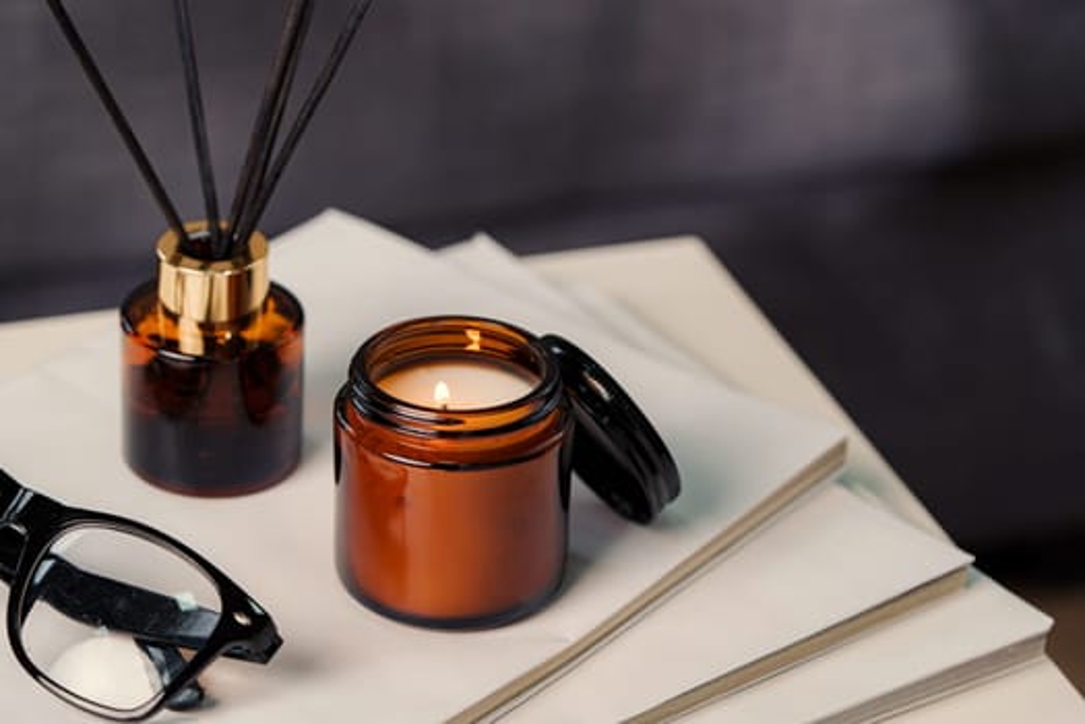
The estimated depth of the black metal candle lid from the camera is 91 centimeters.
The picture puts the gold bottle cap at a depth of 91 centimeters.
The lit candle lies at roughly 91 centimeters from the camera.
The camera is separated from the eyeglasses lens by 88 centimeters.
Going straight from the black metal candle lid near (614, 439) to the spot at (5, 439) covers 20 centimeters.
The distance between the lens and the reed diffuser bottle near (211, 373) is 92 centimeters.
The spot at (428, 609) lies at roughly 89 centimeters from the camera.
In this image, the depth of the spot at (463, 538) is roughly 87 centimeters.
